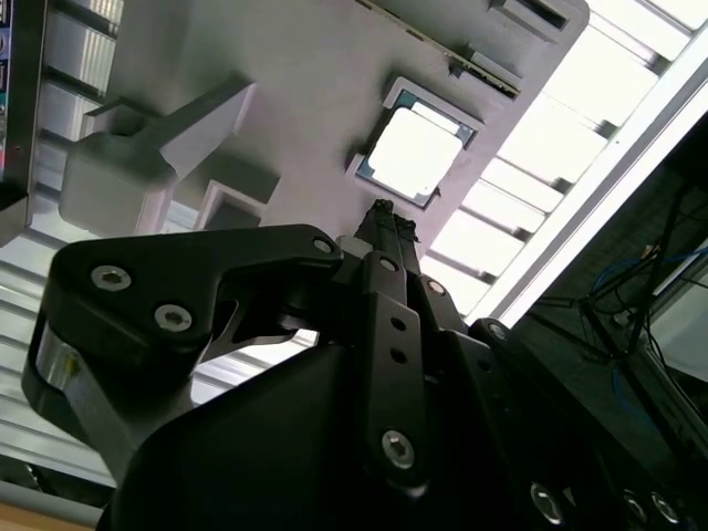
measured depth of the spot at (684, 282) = 112.2 cm
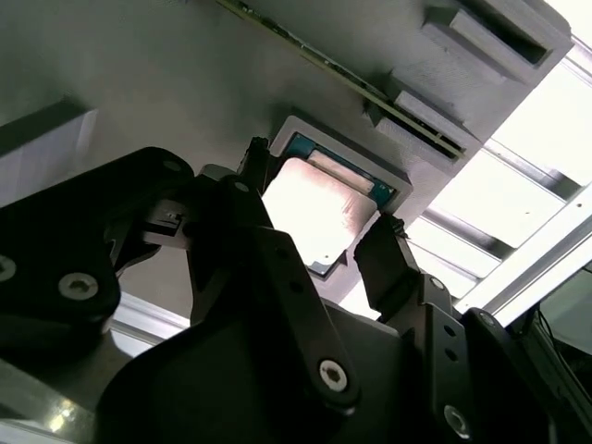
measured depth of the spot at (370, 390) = 7.1 cm
